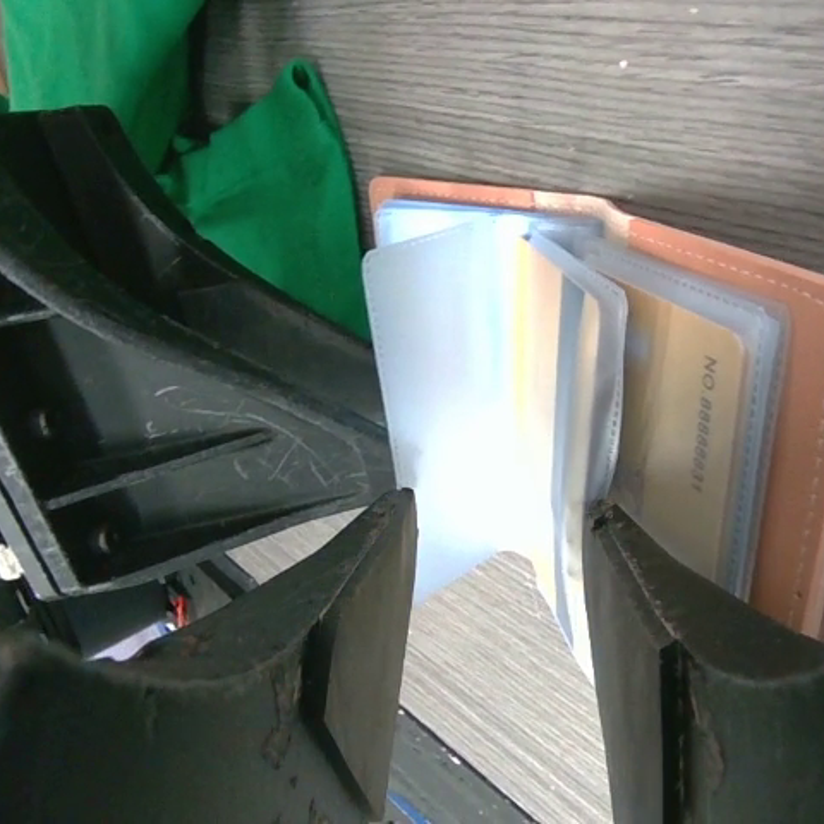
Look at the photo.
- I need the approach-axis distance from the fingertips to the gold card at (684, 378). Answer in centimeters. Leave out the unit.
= 0.9
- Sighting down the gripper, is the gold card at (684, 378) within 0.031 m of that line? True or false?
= False.
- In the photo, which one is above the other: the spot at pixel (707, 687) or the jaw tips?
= The jaw tips.
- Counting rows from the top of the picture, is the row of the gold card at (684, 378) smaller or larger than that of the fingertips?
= Smaller.
